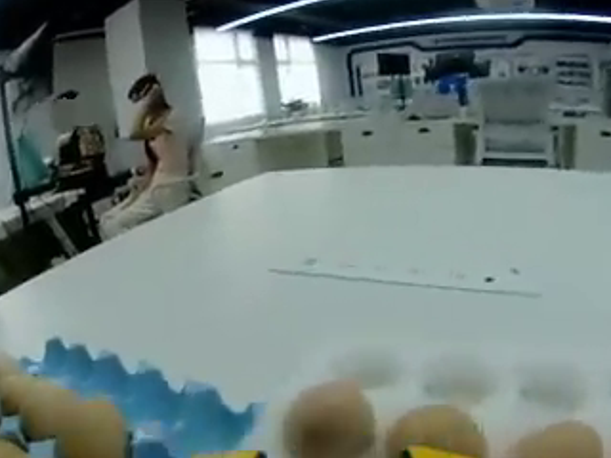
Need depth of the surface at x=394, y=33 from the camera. 6033 millimetres
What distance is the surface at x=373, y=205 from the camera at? 649 millimetres
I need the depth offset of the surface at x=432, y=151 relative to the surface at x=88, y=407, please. 2215 millimetres
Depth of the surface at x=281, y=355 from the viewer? 288 millimetres
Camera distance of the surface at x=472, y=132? 2316 millimetres
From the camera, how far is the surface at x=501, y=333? 263 millimetres
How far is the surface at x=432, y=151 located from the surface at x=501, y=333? 2286 millimetres
